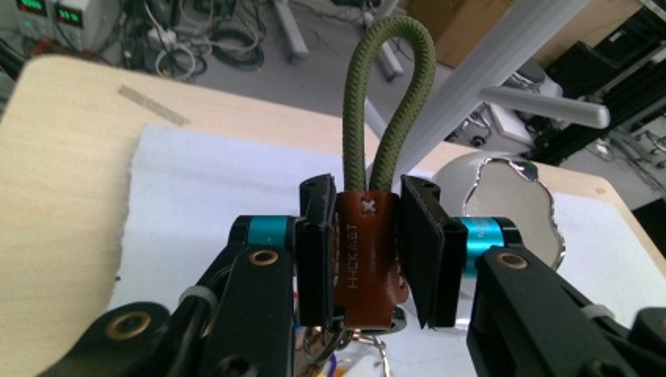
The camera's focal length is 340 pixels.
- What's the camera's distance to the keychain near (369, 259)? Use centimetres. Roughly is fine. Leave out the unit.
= 10
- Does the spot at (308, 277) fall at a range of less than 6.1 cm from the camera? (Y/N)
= N
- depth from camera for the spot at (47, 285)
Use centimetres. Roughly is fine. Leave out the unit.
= 21
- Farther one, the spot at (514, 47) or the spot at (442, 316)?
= spot at (514, 47)
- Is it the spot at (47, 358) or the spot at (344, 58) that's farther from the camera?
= spot at (344, 58)
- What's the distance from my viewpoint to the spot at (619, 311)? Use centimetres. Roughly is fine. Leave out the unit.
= 45
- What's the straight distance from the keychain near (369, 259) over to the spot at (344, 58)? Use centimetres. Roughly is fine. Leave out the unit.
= 180
